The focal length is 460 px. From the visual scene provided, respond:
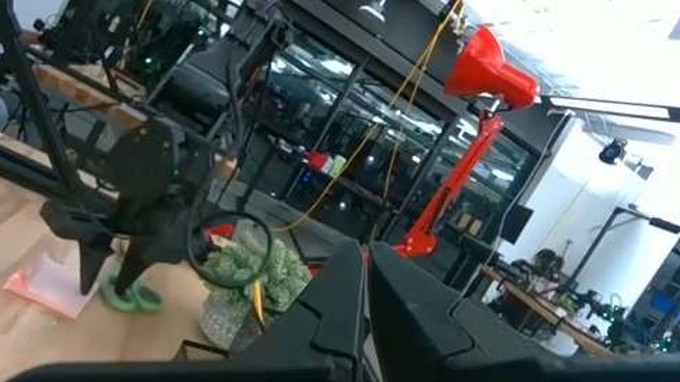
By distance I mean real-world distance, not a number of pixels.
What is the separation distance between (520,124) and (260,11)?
15.788ft

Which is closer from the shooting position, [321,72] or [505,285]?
[505,285]

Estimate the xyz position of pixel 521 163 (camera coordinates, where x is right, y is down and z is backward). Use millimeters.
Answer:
(1948, -296, -4951)

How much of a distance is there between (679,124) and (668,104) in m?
0.20

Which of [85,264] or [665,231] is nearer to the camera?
[85,264]

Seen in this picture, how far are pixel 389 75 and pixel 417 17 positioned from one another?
0.64 meters

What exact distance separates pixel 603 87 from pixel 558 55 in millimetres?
563

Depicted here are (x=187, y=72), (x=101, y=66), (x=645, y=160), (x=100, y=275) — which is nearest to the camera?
(x=187, y=72)

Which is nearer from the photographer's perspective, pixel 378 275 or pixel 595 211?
pixel 378 275

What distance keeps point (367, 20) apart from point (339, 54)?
42.7 centimetres

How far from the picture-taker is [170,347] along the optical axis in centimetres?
51.3

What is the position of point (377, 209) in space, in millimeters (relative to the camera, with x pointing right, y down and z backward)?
(376, 190, -4697)

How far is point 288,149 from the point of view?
442.8cm

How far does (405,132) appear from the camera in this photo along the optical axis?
4.66 meters

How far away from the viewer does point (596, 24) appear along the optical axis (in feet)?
12.16

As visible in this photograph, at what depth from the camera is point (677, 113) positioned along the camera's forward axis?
3.92 m

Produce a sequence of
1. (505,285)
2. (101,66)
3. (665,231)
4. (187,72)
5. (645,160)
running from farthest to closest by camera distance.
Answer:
(645,160) → (665,231) → (505,285) → (101,66) → (187,72)

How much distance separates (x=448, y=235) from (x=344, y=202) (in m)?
1.08

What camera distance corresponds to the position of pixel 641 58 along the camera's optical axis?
12.277ft

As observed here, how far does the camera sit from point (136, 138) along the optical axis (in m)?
0.41

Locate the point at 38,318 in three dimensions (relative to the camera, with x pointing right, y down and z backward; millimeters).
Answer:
(-295, 125, -442)

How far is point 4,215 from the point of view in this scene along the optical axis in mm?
571

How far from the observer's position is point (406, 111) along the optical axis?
4628mm
